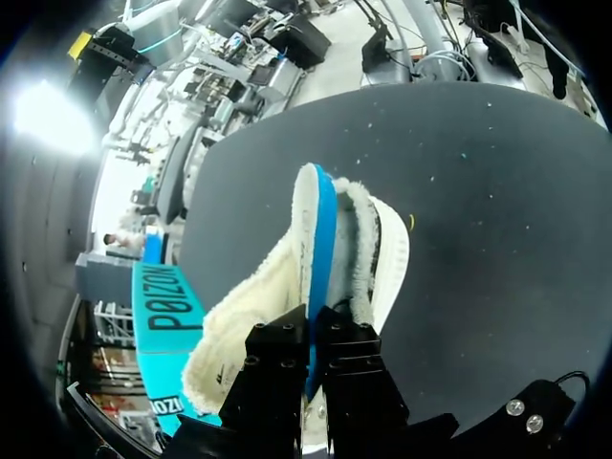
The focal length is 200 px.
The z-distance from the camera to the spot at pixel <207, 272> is 0.360 m.
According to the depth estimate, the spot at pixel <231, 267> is 0.295 m from the camera.
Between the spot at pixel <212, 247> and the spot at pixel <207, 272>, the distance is 0.054 m.
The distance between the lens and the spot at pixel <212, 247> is 0.357 m.
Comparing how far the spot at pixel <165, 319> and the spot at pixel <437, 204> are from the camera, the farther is the spot at pixel <165, 319>.
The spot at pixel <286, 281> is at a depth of 0.125 m.
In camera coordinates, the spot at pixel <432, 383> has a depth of 0.101 m.
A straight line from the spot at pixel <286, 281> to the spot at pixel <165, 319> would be 0.288 m long.
